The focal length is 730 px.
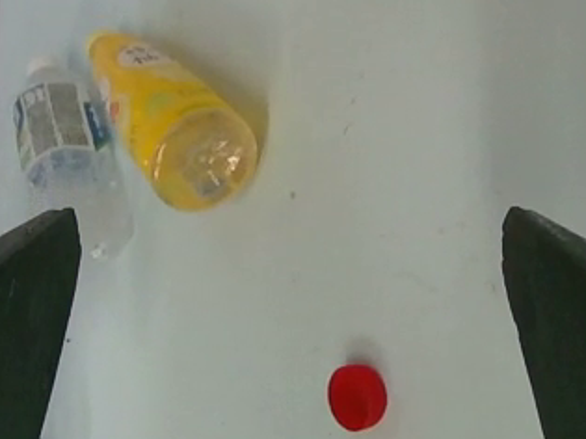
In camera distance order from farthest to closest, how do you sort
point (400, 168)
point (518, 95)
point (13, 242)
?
point (400, 168) → point (518, 95) → point (13, 242)

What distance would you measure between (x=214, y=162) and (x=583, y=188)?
0.22 metres

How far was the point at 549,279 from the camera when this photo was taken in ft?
0.41

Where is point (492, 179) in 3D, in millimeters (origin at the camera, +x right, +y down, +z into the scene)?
(87, -18, 318)

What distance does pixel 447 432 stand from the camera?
34.2 cm

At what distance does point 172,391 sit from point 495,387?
0.28 m

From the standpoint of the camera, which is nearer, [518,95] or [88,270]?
[518,95]

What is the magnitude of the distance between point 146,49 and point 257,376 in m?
0.23

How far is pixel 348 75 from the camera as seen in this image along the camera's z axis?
38.7 cm

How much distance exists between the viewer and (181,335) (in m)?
0.53

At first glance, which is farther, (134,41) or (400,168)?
(134,41)

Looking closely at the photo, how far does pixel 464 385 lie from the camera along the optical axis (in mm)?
334

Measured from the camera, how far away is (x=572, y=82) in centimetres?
28.6

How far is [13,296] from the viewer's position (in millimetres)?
118

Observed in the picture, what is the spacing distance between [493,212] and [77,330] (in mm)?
470

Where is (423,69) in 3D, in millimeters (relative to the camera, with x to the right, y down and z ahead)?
(63, -73, 347)

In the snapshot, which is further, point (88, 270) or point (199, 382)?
point (88, 270)

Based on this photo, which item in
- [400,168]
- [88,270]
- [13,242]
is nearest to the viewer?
[13,242]

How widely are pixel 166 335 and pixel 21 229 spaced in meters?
0.42

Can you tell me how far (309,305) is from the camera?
1.370 feet

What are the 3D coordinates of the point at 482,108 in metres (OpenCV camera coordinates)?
(0.084, -0.050, 0.320)

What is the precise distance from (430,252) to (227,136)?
14.6cm

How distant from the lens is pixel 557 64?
29.1cm
